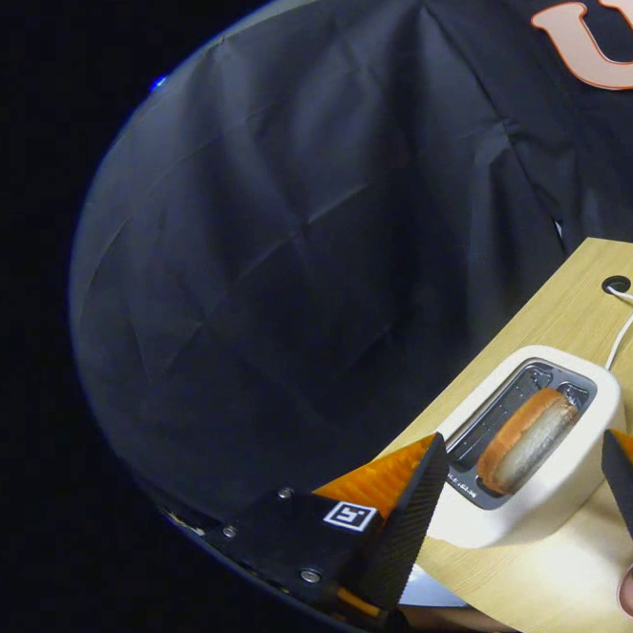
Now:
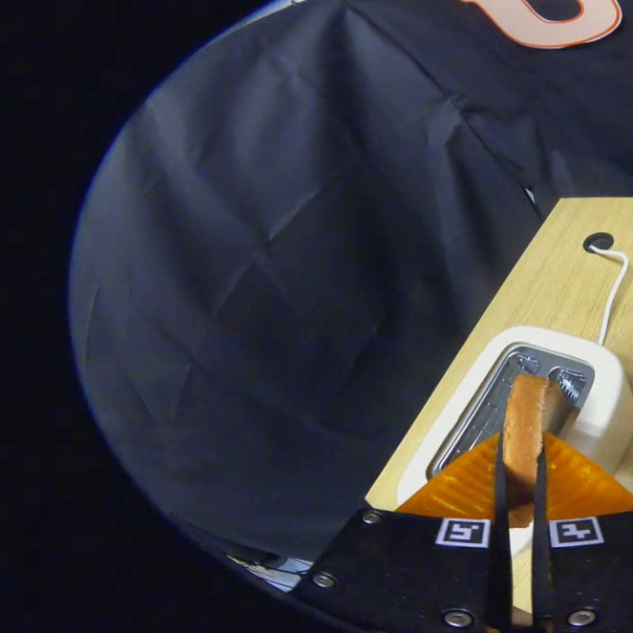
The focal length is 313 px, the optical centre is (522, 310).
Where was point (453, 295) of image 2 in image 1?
[468, 311]
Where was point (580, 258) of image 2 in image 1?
[596, 296]
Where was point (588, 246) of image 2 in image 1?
[606, 287]
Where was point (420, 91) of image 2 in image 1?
[479, 110]
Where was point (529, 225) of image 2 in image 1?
[553, 258]
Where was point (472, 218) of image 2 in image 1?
[500, 240]
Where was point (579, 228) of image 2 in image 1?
[600, 269]
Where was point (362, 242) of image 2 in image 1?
[394, 245]
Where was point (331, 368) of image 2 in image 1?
[337, 357]
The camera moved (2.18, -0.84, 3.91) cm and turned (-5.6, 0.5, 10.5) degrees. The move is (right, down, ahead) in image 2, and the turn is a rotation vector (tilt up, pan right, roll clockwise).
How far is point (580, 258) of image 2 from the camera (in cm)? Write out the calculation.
Match in image 1: (596, 296)
Lens distortion: too large to triangulate
Depth by eye ≈ 53.1 cm
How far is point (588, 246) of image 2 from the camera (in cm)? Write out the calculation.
Match in image 1: (606, 287)
Lens distortion: too large to triangulate
Depth by eye ≈ 53.8 cm
